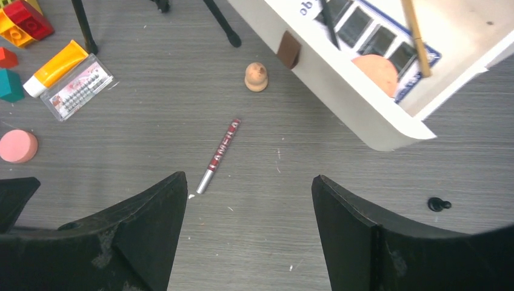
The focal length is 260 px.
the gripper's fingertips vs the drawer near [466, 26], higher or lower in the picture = lower
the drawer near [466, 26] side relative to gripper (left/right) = right
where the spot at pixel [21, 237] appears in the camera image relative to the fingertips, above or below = below
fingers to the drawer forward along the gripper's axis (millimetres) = 182
